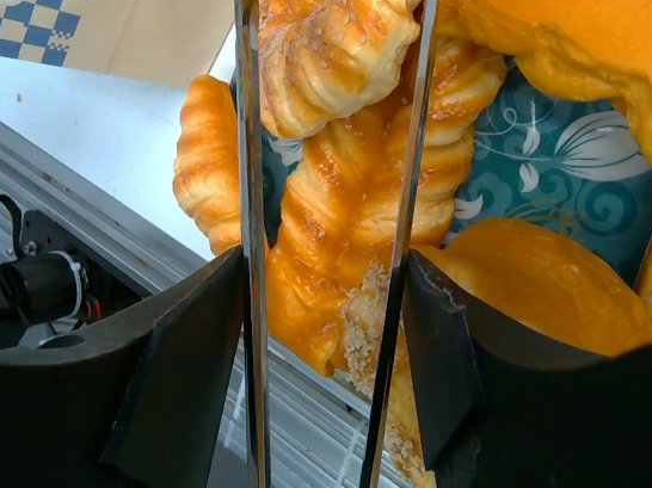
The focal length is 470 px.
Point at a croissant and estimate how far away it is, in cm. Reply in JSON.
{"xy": [207, 154], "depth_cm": 27.2}
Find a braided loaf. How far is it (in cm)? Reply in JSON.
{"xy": [344, 214], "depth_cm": 26.4}
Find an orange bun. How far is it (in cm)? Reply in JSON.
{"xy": [595, 11], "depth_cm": 15.8}
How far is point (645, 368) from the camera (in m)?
0.04
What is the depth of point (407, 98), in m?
0.24
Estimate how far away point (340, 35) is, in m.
0.19
